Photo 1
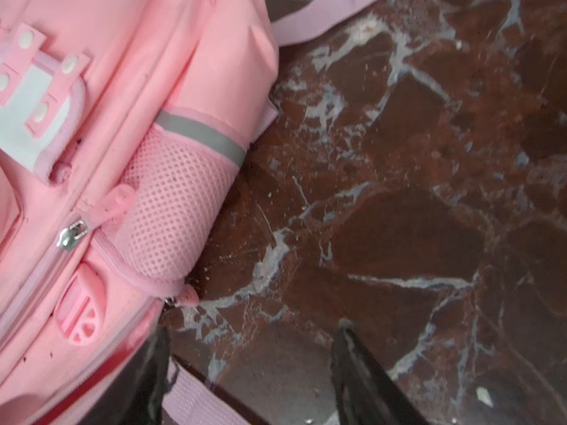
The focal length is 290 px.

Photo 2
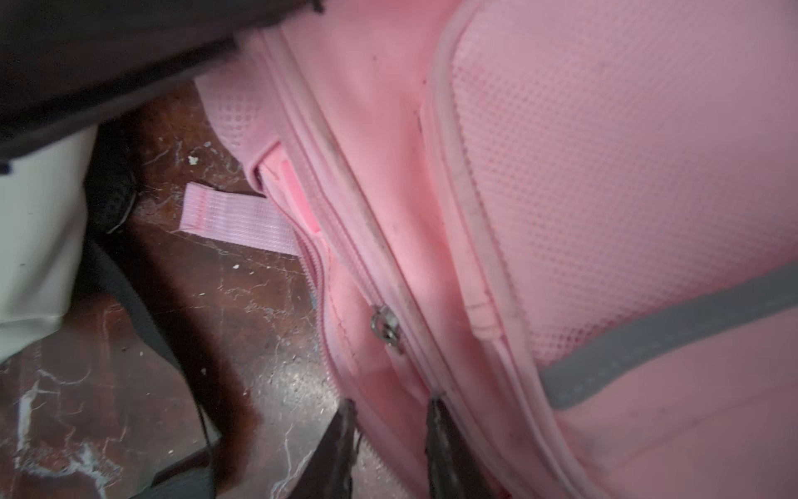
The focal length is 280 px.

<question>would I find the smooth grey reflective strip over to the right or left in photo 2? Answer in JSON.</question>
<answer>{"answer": "right"}</answer>
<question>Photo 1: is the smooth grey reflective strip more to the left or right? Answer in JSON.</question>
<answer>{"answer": "left"}</answer>
